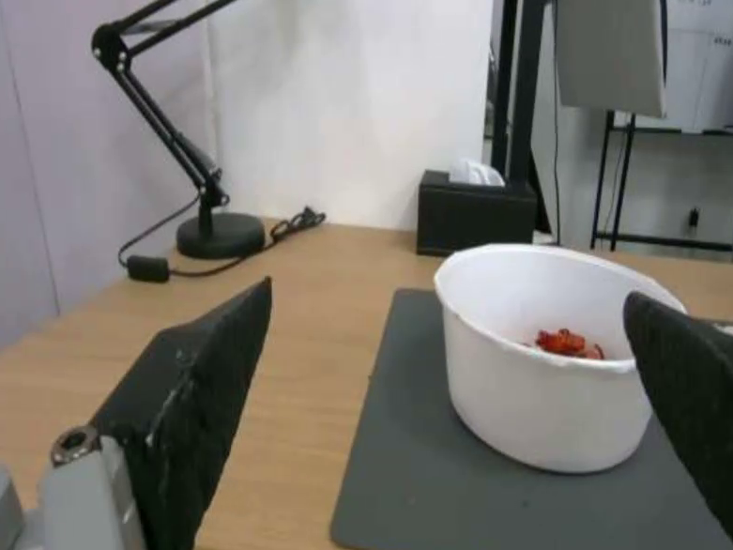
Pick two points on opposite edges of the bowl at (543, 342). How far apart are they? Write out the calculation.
True span ~ 22.2 cm
Opposite edges: (508, 456), (572, 251)
Span in the image = sqrt((572 - 508)**2 + (456 - 251)**2) = 215 px
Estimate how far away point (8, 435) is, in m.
0.39
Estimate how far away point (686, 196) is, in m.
2.84
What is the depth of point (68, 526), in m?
0.06
